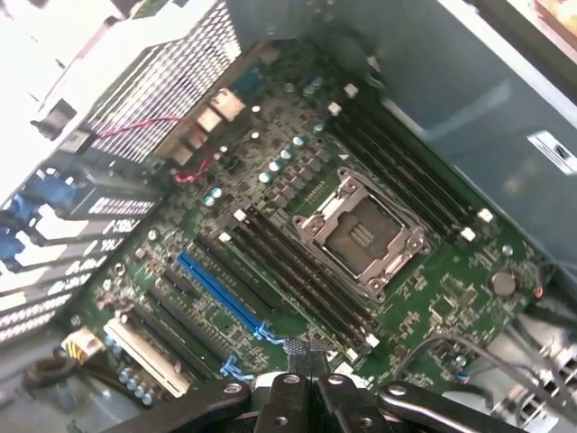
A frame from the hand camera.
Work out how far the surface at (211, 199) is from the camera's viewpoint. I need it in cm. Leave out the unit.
29.5
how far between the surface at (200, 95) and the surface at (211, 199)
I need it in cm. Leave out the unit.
8.3
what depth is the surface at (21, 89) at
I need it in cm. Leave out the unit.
30.8
